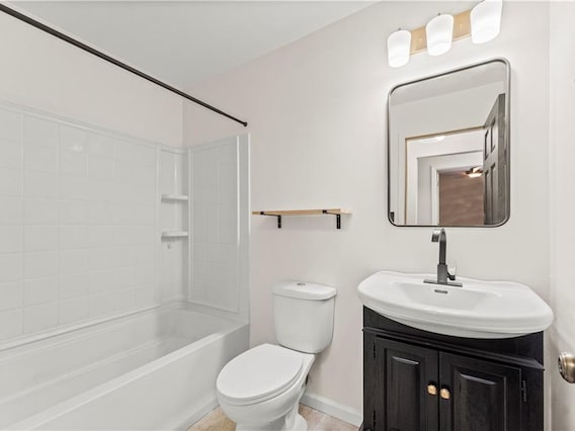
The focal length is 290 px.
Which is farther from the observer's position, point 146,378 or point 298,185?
point 298,185

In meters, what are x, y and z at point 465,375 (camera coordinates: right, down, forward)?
(0.65, 0.59, 1.04)

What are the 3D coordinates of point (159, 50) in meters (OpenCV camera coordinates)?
(-0.93, -1.20, 2.09)

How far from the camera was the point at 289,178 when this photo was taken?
77.4 inches

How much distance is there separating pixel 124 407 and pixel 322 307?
1116 millimetres

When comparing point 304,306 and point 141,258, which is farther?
point 141,258

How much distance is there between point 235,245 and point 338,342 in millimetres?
1042

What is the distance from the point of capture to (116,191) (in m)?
2.17

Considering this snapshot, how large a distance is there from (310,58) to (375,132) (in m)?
0.71

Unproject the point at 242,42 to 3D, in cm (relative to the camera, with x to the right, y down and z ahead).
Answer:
(-31, -120, 200)

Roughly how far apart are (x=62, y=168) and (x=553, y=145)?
8.72ft

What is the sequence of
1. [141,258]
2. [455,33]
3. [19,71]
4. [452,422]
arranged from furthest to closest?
1. [141,258]
2. [19,71]
3. [455,33]
4. [452,422]

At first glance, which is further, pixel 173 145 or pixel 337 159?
pixel 173 145

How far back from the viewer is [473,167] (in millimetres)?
1372

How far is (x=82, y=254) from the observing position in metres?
1.96

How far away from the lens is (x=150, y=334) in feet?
7.60

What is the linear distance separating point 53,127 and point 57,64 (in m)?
0.43

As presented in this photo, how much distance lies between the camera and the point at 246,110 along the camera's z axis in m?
2.20

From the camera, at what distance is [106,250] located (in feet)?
6.88

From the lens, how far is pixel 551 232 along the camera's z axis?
120 centimetres

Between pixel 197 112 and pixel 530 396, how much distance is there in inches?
107

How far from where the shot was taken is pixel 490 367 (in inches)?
39.4

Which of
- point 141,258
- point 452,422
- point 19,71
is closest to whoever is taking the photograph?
point 452,422
